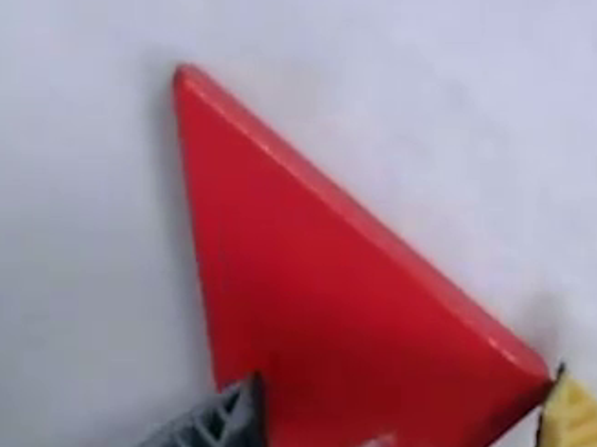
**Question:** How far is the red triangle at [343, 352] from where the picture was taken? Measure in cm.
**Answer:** 11.6

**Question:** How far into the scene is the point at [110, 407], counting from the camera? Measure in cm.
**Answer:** 13.0

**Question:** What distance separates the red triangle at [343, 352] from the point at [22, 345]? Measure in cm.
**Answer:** 5.0

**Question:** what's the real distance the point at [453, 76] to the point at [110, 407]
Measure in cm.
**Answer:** 7.2

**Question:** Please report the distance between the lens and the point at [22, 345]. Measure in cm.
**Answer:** 12.7

